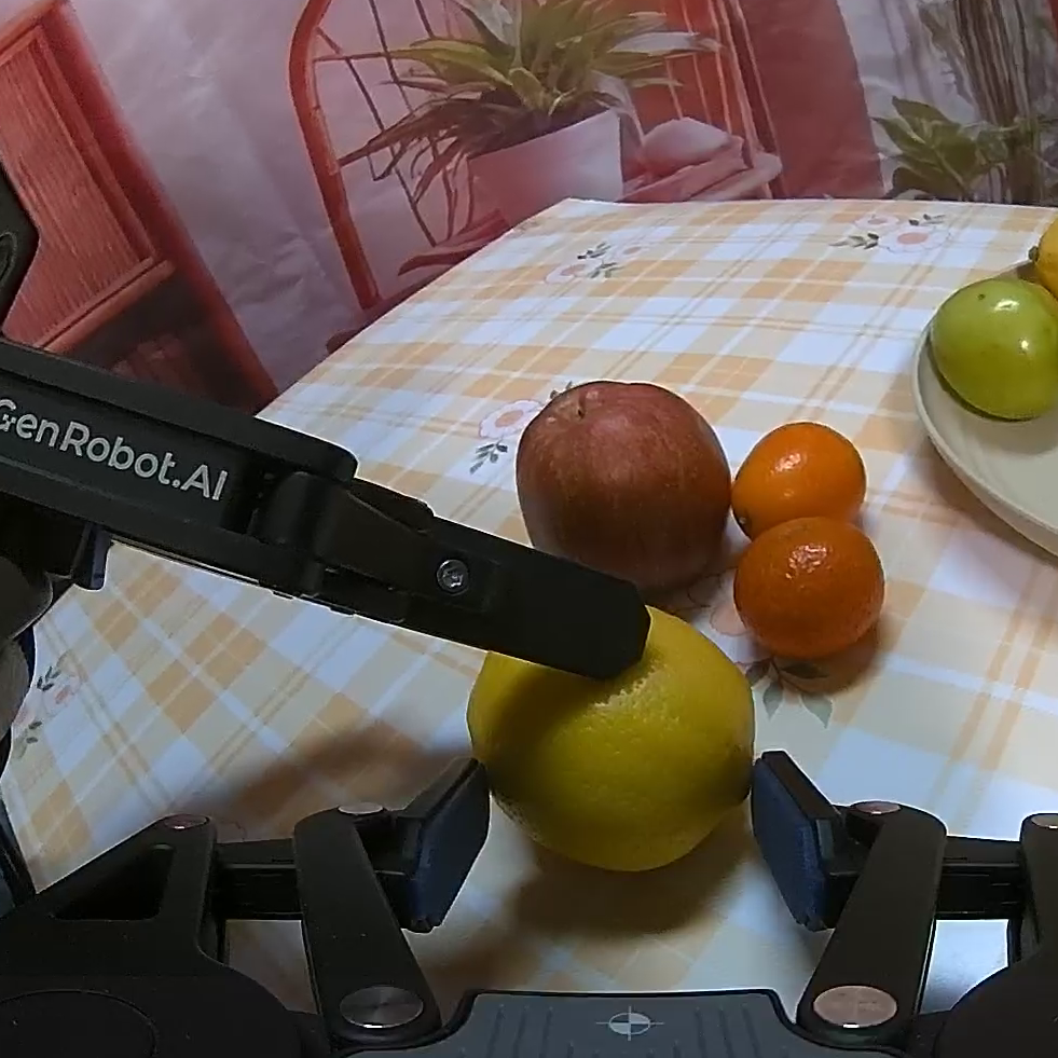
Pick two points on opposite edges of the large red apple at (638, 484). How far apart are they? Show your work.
Physical span ≈ 6.3 cm
Edge pixels: (523, 433), (725, 523)
Apparent span = √((725 − 523)² + (523 − 433)²) = 221 px
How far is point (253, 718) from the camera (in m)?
0.26
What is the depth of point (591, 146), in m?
0.64
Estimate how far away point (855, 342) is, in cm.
31.1
